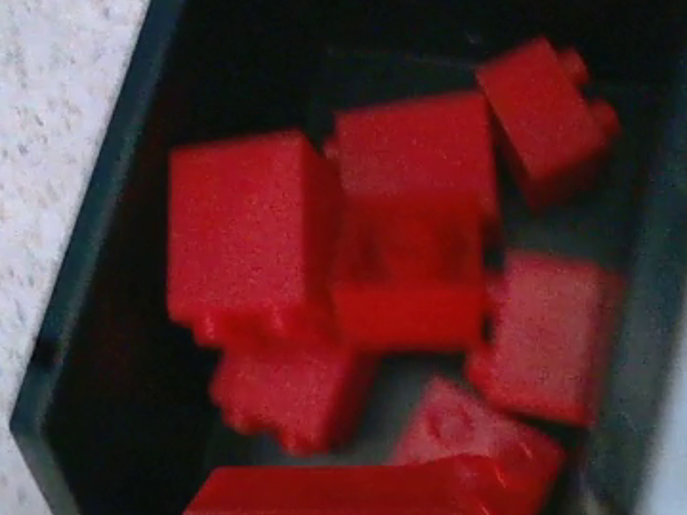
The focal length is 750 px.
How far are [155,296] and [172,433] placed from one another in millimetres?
40

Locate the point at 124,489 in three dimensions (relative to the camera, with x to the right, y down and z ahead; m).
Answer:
(-0.052, 0.056, 0.173)

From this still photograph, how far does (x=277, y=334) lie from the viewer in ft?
0.54

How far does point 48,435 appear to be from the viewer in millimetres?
149

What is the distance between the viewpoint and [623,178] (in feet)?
0.64

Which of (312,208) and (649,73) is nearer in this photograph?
(312,208)

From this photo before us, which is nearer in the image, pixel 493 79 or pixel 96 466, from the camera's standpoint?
pixel 96 466

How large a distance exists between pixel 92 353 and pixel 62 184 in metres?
0.12

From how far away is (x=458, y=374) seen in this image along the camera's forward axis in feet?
0.64

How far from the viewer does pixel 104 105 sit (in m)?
0.26

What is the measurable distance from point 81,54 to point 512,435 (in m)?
0.20

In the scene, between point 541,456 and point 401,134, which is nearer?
point 541,456

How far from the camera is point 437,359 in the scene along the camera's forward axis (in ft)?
0.65

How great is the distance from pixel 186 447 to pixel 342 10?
0.12m

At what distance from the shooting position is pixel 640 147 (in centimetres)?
19.5

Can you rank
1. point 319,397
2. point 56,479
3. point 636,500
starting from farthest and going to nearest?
point 319,397, point 56,479, point 636,500

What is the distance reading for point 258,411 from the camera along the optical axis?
18.3 centimetres

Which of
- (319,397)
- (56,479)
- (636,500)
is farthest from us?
(319,397)

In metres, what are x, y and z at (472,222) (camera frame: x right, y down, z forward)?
(0.028, -0.008, 0.168)

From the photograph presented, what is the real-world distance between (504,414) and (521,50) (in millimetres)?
91

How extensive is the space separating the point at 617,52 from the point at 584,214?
0.134 feet

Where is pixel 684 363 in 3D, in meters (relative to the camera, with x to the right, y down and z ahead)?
(0.055, 0.017, 0.121)

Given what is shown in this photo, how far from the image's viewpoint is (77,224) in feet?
0.52
